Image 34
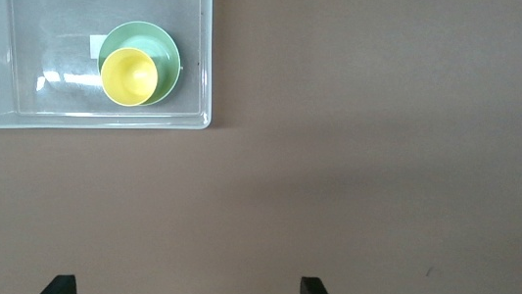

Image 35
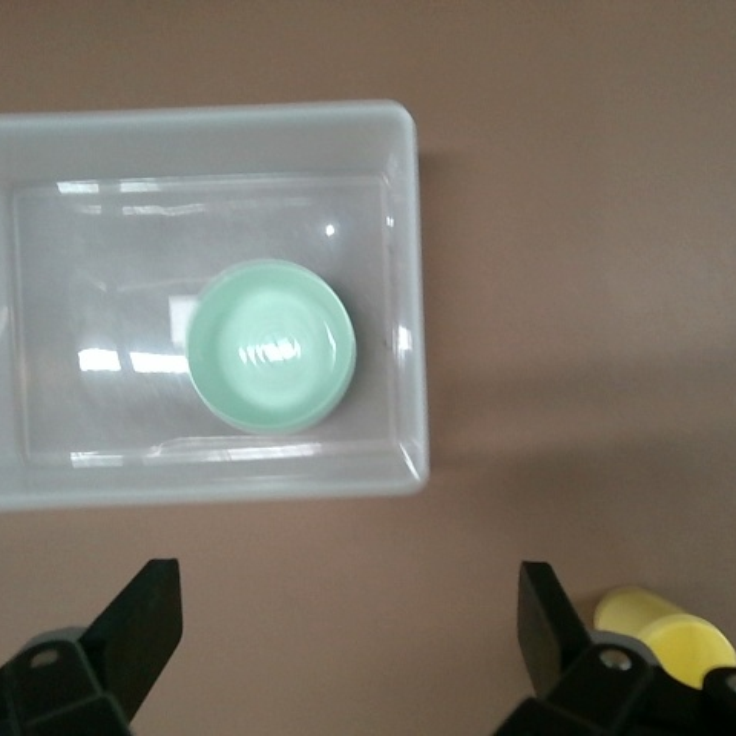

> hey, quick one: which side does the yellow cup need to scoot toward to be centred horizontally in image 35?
Left.
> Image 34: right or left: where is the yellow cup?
Left.
